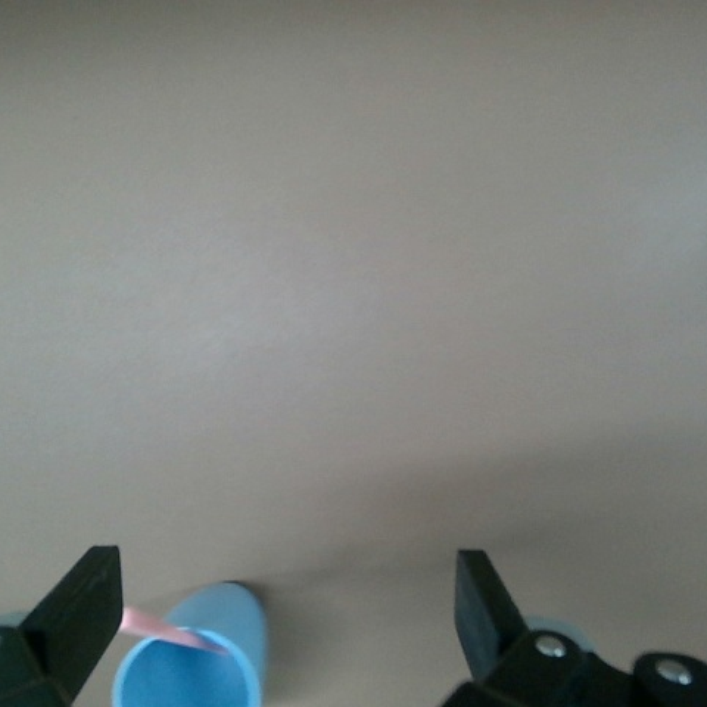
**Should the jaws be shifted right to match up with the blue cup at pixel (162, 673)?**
no

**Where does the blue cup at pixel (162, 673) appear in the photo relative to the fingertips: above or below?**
below

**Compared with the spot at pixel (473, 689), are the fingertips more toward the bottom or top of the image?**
top

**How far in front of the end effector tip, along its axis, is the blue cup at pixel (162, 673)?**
176 mm

